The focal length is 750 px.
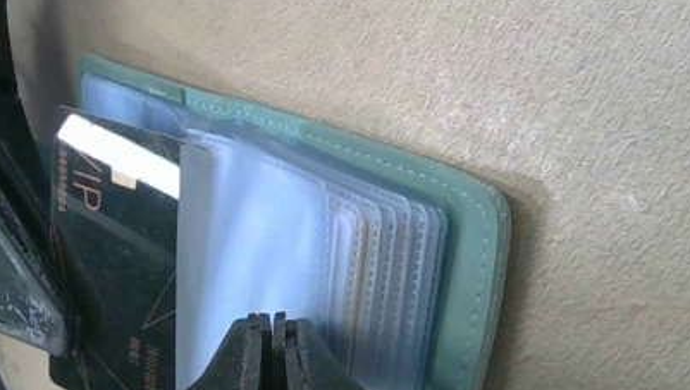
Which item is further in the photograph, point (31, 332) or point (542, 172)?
point (31, 332)

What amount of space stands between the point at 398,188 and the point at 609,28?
0.051 metres

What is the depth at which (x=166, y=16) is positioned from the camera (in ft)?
0.684

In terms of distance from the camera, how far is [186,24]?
0.203m

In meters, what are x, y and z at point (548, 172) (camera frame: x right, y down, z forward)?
(0.035, -0.004, 0.133)

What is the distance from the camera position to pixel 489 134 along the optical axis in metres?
0.140

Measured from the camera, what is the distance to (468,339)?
142 millimetres

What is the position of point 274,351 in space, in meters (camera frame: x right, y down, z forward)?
(-0.011, 0.025, 0.120)

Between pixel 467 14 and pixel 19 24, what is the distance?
21.1 centimetres

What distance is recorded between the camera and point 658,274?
12.2cm

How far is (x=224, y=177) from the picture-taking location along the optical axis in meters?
0.166

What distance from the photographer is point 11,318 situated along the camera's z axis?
20.9 cm

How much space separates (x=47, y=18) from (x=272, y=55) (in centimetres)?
12.9

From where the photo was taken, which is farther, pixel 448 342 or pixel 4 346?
pixel 4 346

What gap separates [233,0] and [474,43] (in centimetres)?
7.4

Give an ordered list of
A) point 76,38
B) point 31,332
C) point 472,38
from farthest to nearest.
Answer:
point 76,38, point 31,332, point 472,38

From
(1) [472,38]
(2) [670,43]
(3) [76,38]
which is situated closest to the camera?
(2) [670,43]

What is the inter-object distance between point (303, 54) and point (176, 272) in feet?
0.198

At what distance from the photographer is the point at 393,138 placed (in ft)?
0.514

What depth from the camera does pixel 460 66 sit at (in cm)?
14.2

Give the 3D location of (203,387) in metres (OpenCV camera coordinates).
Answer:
(-0.019, 0.026, 0.100)

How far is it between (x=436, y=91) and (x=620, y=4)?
0.039 meters

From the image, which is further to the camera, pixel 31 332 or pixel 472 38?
pixel 31 332
